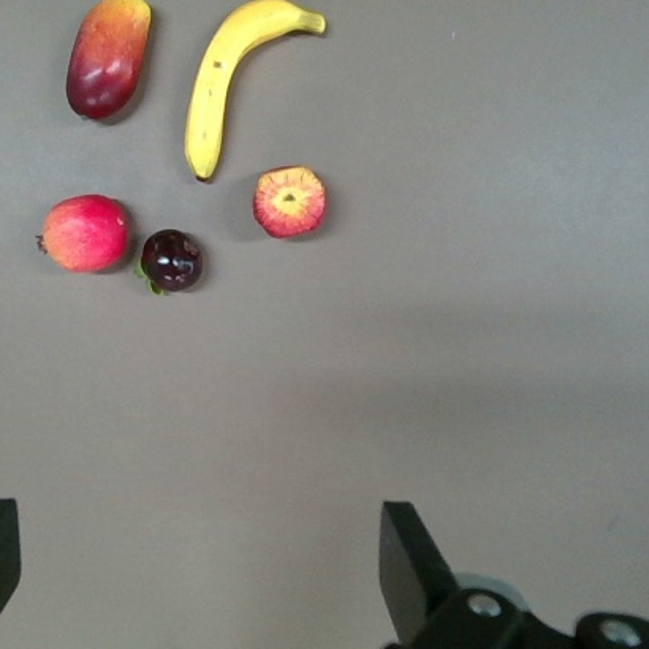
Is the gap between the fingertips and the small red-and-yellow apple located at column 290, row 192 smaller than 20 cm? Reply YES or NO. NO.
